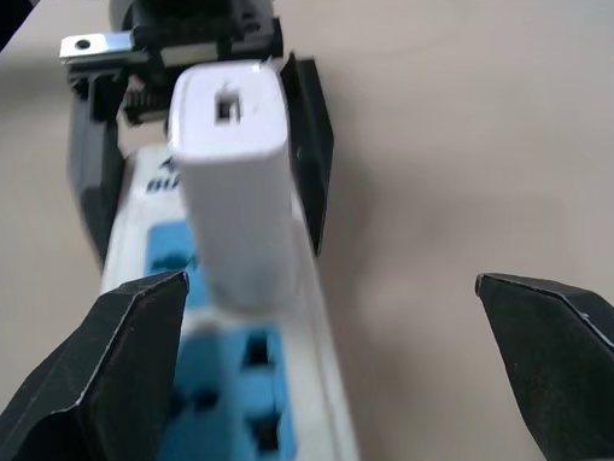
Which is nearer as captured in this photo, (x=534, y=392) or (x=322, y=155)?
(x=534, y=392)

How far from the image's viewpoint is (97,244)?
0.145 meters

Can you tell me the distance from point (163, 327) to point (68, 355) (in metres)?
0.022

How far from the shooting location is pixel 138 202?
0.477 ft

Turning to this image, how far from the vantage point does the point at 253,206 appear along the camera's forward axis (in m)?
0.104

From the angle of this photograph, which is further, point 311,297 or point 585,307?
point 311,297

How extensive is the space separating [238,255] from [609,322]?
0.241ft

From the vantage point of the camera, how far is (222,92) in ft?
0.365

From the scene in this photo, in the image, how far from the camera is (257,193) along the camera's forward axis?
10.2cm

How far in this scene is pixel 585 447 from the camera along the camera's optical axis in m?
0.071

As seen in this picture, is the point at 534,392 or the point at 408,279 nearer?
the point at 534,392

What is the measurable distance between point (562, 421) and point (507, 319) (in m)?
0.022

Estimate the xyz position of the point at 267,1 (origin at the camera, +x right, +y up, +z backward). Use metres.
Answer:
(-0.015, 0.087, -0.180)

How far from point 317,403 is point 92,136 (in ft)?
0.360

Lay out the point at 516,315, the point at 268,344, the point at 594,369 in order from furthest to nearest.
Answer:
the point at 268,344 > the point at 516,315 > the point at 594,369

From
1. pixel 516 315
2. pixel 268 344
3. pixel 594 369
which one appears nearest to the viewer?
pixel 594 369

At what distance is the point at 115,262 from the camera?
0.425ft

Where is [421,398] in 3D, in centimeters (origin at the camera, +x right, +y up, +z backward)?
(3.1, -4.5, -12.8)

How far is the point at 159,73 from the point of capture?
0.171 m

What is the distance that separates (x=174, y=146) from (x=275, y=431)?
64 mm

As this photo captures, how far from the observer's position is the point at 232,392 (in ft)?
0.344

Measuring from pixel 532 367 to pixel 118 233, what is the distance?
4.39 inches

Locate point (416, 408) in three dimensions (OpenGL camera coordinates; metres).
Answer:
(0.029, -0.047, -0.126)
